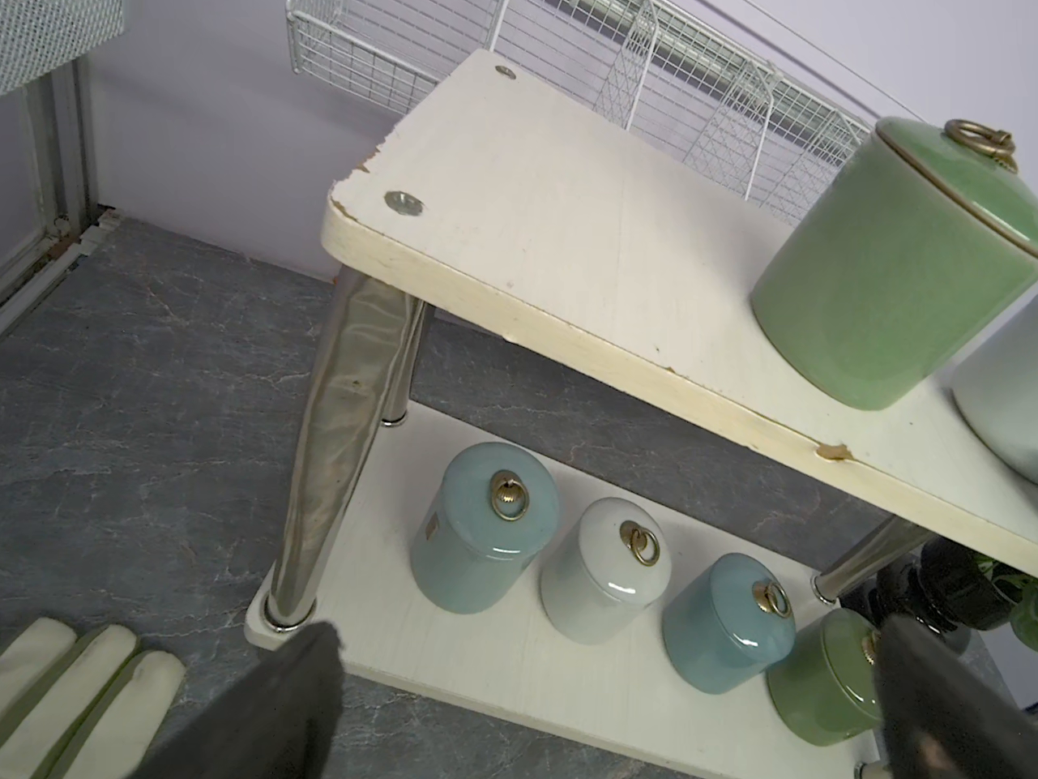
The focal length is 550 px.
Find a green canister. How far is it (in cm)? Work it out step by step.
Pixel: (926, 239)
Edges: (836, 177), (975, 334)
Size in the image = sqrt((975 - 836)^2 + (334 - 177)^2) = 210 px
Physical size: about 7.4 cm
Depth = focal length * physical size / size in the image = 550 * 7.4 / 210 = 19.4 cm
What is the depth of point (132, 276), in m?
0.505
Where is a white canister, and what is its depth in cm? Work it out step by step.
Pixel: (608, 570)
Edges: (562, 632), (651, 516)
Size in the image = sqrt((651 - 562)^2 + (632 - 516)^2) = 146 px
Physical size: about 10.1 cm
Depth = focal length * physical size / size in the image = 550 * 10.1 / 146 = 38.0 cm
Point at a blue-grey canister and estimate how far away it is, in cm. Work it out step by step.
Pixel: (494, 516)
Edges: (438, 491), (527, 566)
Size in the image = sqrt((527 - 438)^2 + (566 - 491)^2) = 116 px
Physical size: about 7.1 cm
Depth = focal length * physical size / size in the image = 550 * 7.1 / 116 = 33.7 cm
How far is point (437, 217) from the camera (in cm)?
17.7
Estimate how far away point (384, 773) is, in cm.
35.5
